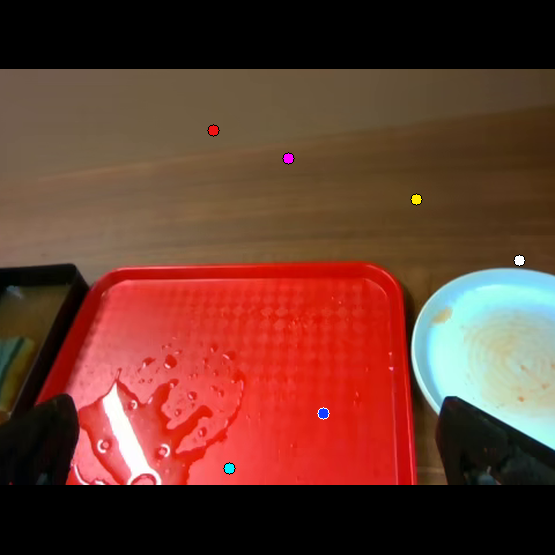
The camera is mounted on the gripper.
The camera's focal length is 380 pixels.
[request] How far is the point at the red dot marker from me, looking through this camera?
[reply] Depth: 652mm.
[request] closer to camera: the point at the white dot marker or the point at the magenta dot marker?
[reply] Pretty sure it's the point at the white dot marker.
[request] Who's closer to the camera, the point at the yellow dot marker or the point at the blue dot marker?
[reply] I'd say the point at the blue dot marker.
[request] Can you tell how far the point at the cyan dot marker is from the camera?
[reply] Somewhere near 352mm.
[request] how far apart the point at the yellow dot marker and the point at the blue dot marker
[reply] About 316mm, straight-line.
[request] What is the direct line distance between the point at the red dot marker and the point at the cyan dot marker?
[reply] ~535mm
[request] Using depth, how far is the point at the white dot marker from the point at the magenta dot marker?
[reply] approx 365mm
